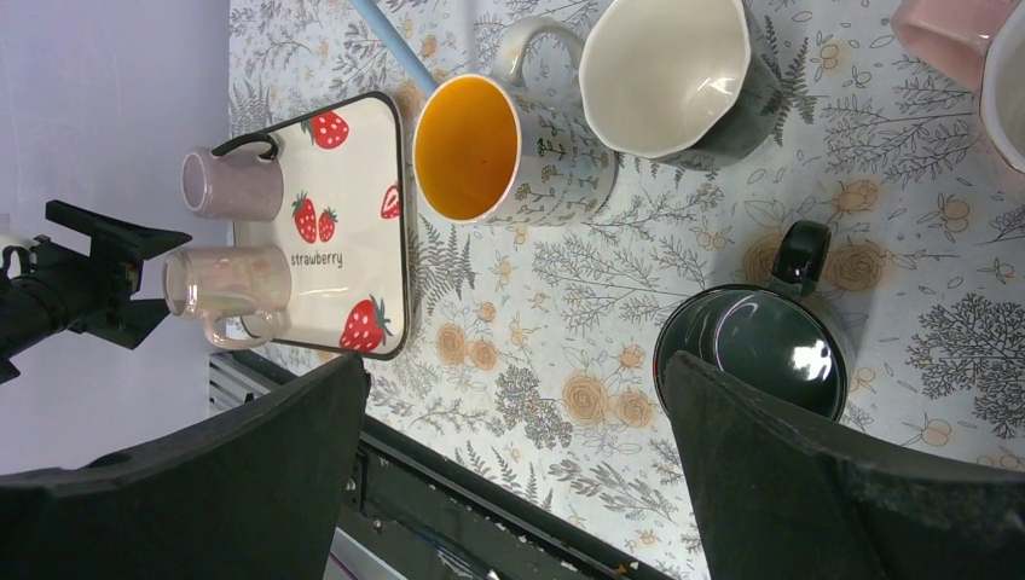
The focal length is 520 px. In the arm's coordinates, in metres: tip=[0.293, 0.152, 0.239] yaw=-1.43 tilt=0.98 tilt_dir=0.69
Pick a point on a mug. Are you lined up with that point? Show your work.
Mug: at (766, 332)
Spot straight below the gripper: (697, 312)
Error right in the picture ≈ 0.020 m
Error up in the picture ≈ -0.016 m
Picture right, in the arm's axes = (cos(yaw), sin(yaw)) = (cos(-1.43), sin(-1.43)) = (0.140, -0.990)
Picture up, in the arm's axes = (-sin(yaw), cos(yaw)) = (0.990, 0.140)
Move = error right × picture right + error up × picture up = 0.020 × (0.140, -0.990) + (-0.016) × (0.990, 0.140) = (-0.013, -0.022) m
Goal = tip + move = (0.293, 0.152) + (-0.013, -0.022) = (0.280, 0.130) m
Distance to move = √((-0.013)² + (-0.022)²) = 0.026 m
Lined up (within 0.02 m)? 0.026 ≥ 0.02, so no
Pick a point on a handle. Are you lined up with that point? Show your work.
Handle: at (799, 262)
Spot straight below the gripper: (697, 312)
Error right in the picture ≈ 0.045 m
Error up in the picture ≈ 0.025 m
Picture right, in the arm's axes = (cos(yaw), sin(yaw)) = (cos(-1.43), sin(-1.43)) = (0.140, -0.990)
Picture up, in the arm's axes = (-sin(yaw), cos(yaw)) = (0.990, 0.140)
Move = error right × picture right + error up × picture up = 0.045 × (0.140, -0.990) + 0.025 × (0.990, 0.140) = (0.031, -0.041) m
Goal = tip + move = (0.293, 0.152) + (0.031, -0.041) = (0.324, 0.111) m
Distance to move = √(0.031² + (-0.041)²) = 0.051 m
Lined up (within 0.02 m)? 0.051 ≥ 0.02, so no
